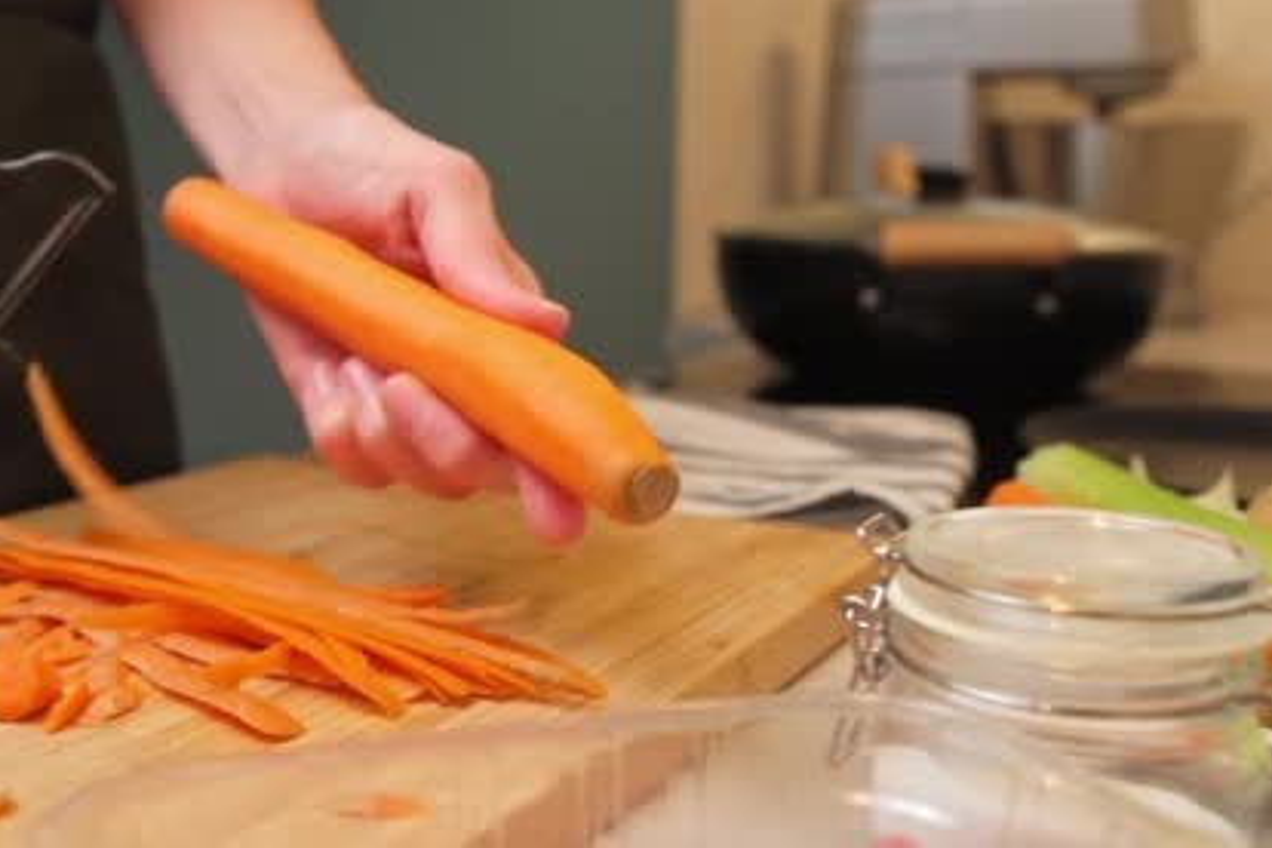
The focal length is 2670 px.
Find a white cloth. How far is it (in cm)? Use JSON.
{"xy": [809, 456], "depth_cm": 115.7}
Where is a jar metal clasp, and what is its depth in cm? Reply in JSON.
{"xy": [867, 628], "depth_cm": 73.9}
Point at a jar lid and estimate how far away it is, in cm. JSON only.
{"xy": [1086, 563], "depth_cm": 69.7}
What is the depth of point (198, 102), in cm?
107.9
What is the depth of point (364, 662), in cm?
82.7
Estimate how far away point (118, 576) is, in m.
0.89
